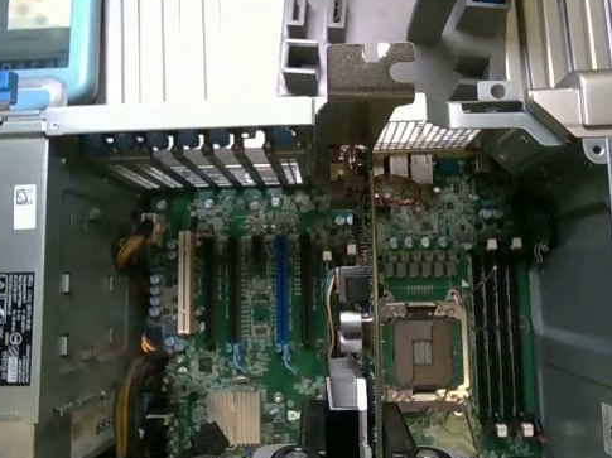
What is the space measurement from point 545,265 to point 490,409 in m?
0.125

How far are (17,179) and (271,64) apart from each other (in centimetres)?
25.8

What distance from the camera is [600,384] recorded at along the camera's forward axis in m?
0.296

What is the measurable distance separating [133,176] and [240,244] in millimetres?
105

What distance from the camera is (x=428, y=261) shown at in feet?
1.367

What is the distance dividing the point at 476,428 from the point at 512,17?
371 mm

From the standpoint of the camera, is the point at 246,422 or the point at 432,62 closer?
the point at 246,422

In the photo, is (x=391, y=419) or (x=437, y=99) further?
(x=437, y=99)

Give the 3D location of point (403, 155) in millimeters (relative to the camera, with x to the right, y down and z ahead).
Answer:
(79, -59, 403)

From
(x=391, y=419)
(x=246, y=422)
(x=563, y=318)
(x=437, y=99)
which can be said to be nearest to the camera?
(x=391, y=419)

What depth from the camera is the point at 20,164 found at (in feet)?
0.958

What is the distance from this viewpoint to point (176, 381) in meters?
0.418

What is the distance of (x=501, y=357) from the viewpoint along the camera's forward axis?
1.327 feet

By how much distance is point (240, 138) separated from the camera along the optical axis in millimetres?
326

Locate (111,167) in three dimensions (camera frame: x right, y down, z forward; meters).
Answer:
(-0.136, -0.043, 0.349)

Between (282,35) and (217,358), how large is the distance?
29.8 cm

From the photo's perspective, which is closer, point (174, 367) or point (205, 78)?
point (174, 367)

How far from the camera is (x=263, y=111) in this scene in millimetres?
286

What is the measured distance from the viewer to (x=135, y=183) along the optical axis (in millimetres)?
401

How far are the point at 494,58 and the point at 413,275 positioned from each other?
8.50 inches

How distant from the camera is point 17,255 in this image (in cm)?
28.6

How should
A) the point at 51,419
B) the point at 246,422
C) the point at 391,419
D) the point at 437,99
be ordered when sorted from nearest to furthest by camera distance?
the point at 391,419 < the point at 51,419 < the point at 246,422 < the point at 437,99

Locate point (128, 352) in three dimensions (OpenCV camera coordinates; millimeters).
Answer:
(-143, 99, 398)
